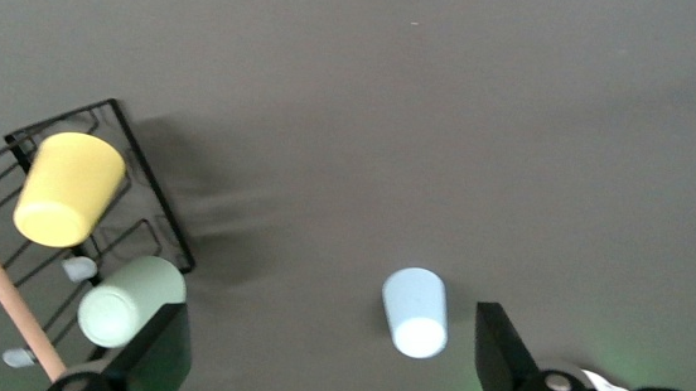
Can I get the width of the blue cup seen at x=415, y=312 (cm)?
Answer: 7.1 centimetres
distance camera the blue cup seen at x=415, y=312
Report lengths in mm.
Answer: 544 millimetres
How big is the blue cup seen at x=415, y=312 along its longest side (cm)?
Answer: 10.6 centimetres
